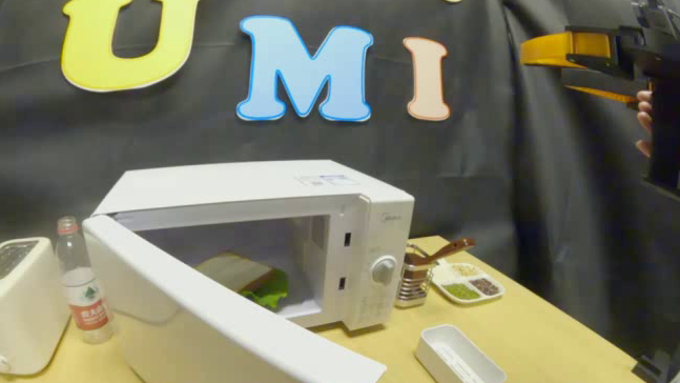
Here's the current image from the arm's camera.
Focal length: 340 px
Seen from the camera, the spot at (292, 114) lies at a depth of 808 mm.
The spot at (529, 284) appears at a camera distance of 1066 mm.
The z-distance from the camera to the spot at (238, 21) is 692 mm.
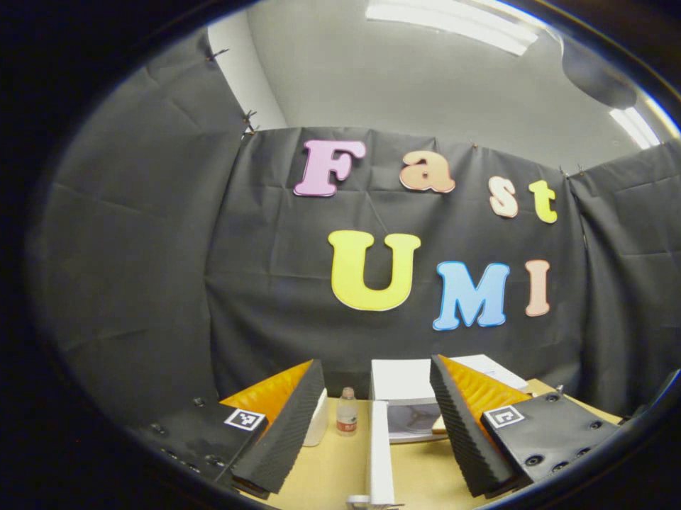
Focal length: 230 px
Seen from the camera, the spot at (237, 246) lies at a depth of 852 mm.
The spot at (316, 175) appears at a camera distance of 947 mm.
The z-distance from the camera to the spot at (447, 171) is 915 mm.
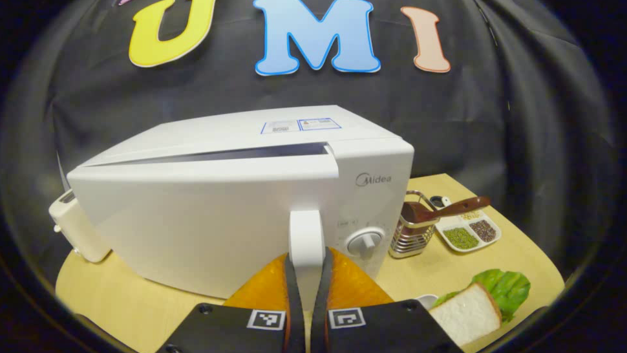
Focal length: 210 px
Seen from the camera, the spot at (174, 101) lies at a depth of 434 mm.
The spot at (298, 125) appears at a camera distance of 240 mm.
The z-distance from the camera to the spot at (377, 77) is 522 mm.
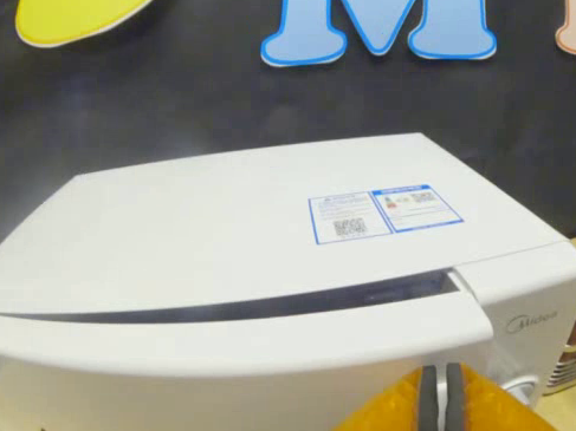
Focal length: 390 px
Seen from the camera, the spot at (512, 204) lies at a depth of 218 mm.
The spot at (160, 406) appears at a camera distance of 159 mm.
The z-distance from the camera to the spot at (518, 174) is 556 mm.
